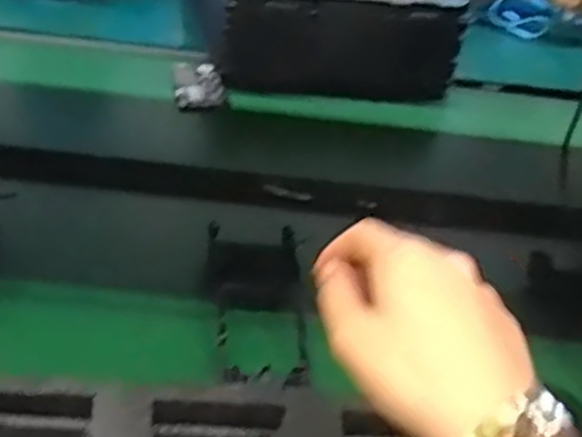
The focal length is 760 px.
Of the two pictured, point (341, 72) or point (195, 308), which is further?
point (341, 72)

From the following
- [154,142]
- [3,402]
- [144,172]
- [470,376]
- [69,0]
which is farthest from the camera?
[69,0]

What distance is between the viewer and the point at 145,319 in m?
0.636

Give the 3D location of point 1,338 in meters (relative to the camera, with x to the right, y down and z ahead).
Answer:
(-0.229, 0.096, 0.577)

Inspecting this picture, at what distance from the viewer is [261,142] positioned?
99.5 cm

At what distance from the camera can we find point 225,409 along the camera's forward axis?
461mm

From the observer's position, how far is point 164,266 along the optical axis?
70.6 cm

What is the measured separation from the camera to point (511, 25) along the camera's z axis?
1347mm

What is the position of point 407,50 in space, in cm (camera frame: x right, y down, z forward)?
(15.5, -22.8, 105.1)

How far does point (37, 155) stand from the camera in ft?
2.533

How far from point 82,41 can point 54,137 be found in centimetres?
21.9

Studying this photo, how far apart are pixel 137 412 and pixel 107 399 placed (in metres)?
0.022

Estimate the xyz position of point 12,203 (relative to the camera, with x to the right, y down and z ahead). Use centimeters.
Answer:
(-25.7, -1.3, 67.0)

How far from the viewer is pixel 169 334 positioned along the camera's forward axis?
2.081ft

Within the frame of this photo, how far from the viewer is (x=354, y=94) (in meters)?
1.069

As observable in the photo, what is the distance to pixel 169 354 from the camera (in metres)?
0.623

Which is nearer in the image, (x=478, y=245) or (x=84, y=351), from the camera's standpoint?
(x=84, y=351)

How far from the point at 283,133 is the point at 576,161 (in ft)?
1.125

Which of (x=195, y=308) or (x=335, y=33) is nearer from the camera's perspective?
(x=195, y=308)

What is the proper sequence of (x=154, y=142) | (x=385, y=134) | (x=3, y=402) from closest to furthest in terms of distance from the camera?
(x=3, y=402), (x=154, y=142), (x=385, y=134)

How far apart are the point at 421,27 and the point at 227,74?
10.44 inches

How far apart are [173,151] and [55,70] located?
276 millimetres

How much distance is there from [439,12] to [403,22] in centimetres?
4.8
